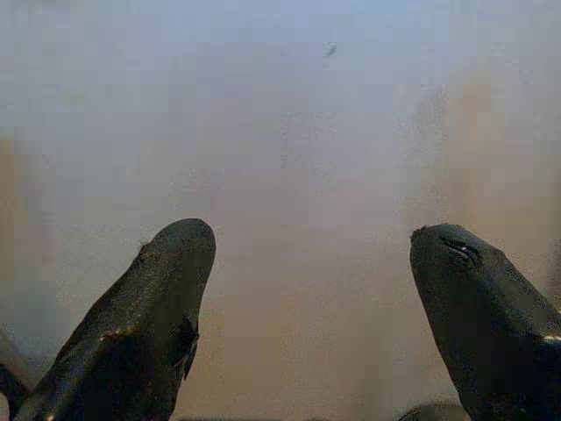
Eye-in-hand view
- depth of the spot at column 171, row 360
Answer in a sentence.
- I'd say 72mm.
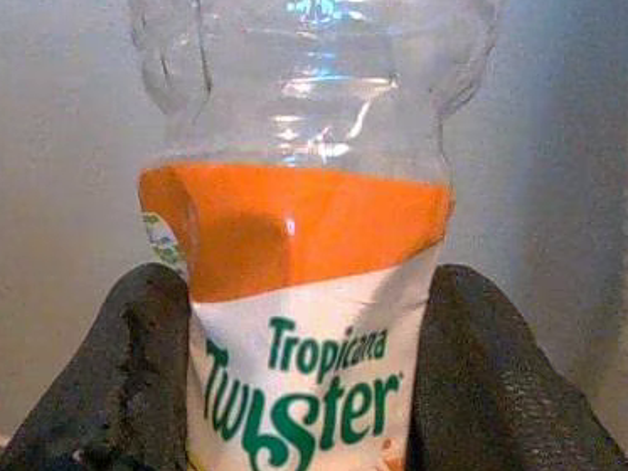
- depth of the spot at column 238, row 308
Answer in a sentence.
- I'd say 68mm.
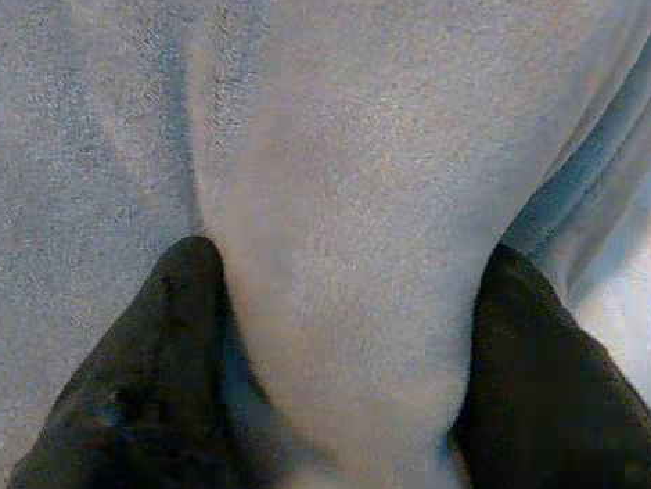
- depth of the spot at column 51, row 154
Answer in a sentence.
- I'd say 92mm.
